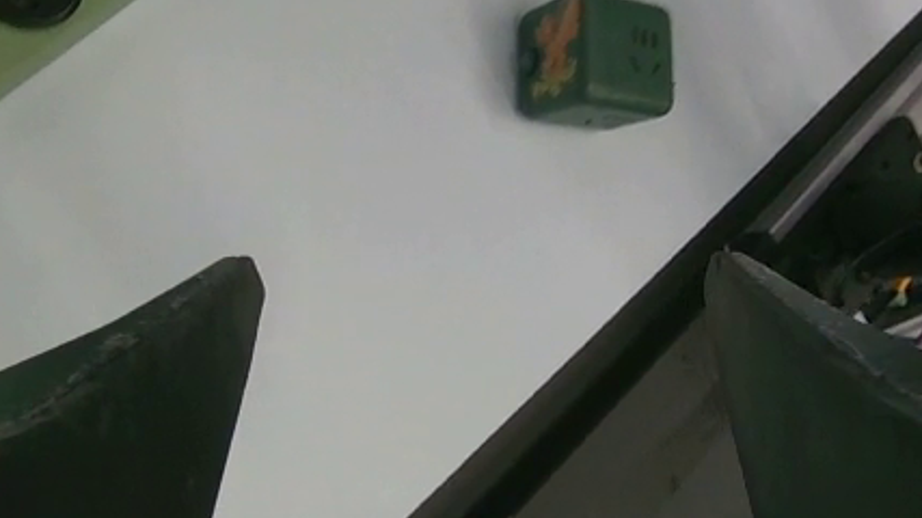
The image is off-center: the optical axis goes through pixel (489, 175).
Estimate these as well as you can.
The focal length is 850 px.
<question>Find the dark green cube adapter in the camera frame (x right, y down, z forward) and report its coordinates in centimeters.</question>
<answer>(4.9, -5.8, 38.9)</answer>
